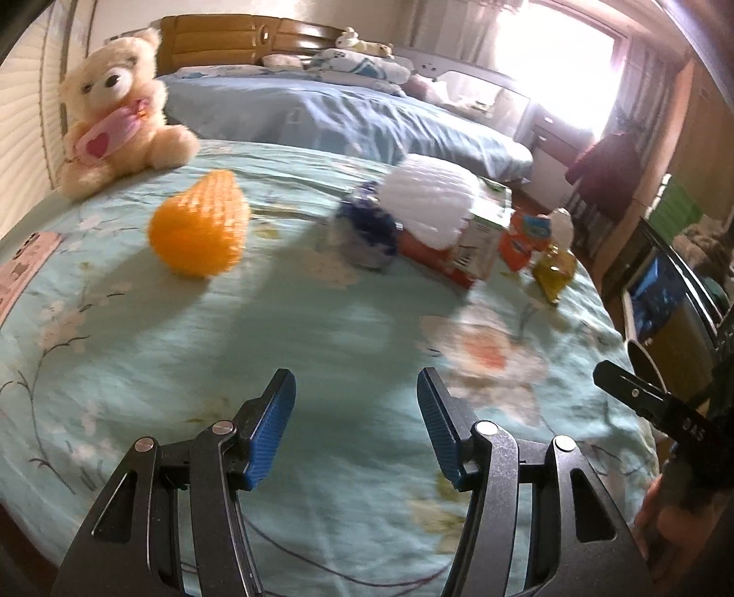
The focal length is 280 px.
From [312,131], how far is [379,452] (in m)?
0.473

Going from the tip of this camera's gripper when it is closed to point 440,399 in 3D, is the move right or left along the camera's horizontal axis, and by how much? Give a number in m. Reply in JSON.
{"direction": "right", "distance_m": 0.030}

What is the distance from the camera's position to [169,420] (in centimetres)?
10.7

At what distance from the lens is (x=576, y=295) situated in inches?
10.90

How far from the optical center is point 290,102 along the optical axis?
432mm

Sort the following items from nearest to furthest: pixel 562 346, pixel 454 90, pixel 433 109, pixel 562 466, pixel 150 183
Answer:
pixel 562 466
pixel 562 346
pixel 150 183
pixel 433 109
pixel 454 90

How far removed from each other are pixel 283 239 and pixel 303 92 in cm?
45.7

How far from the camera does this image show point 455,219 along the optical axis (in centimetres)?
15.2

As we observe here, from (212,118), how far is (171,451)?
0.825 m

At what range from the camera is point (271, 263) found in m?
0.195

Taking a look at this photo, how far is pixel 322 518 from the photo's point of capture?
9.6 cm

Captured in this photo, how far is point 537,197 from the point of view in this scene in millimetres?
2136

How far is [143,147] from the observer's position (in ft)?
0.784

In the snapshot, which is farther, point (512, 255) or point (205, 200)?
point (512, 255)

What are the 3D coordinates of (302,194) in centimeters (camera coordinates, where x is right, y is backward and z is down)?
(-5.4, -27.3, -11.0)

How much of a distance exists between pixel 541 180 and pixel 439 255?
2.704 metres

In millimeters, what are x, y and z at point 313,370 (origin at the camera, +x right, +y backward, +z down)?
(-22, -147, 36)

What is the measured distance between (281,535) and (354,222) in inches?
7.40

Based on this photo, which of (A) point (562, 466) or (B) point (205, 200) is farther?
(B) point (205, 200)

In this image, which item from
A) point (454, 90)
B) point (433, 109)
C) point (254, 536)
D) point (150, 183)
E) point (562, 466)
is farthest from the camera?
point (454, 90)

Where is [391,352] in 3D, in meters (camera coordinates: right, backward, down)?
(0.022, -0.166, 0.030)

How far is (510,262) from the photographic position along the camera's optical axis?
0.272 m

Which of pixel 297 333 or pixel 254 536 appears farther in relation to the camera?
pixel 297 333

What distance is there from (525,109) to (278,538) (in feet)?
7.231

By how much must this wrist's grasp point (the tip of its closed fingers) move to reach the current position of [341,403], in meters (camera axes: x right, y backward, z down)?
(-0.006, -0.007, 0.016)

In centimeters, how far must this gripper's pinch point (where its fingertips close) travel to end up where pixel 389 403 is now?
2.9

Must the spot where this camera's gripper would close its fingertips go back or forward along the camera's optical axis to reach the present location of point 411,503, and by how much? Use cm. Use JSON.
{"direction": "back", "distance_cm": 2.4}
